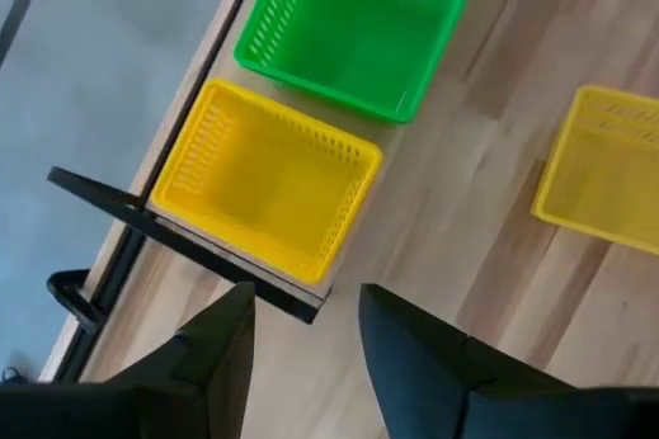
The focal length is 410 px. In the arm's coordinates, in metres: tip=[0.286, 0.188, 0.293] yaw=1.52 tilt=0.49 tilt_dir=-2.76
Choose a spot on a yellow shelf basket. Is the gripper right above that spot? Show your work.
Yellow shelf basket: at (264, 190)
Going straight down, the gripper lands at: (357, 280)
Error right in the picture ≈ -0.087 m
Error up in the picture ≈ 0.088 m
Picture right, in the arm's axes = (cos(yaw), sin(yaw)) = (cos(1.52), sin(1.52)) = (0.051, 0.999)
Picture up, in the arm's axes = (-sin(yaw), cos(yaw)) = (-0.999, 0.051)
Move = error right · picture right + error up · picture up = -0.087 · (0.051, 0.999) + 0.088 · (-0.999, 0.051) = (-0.092, -0.082) m
Target = tip + move = (0.286, 0.188) + (-0.092, -0.082) = (0.194, 0.106) m
Distance to move = √((-0.092)² + (-0.082)²) = 0.123 m
Lined up (within 0.02 m)? 0.123 ≥ 0.02, so no
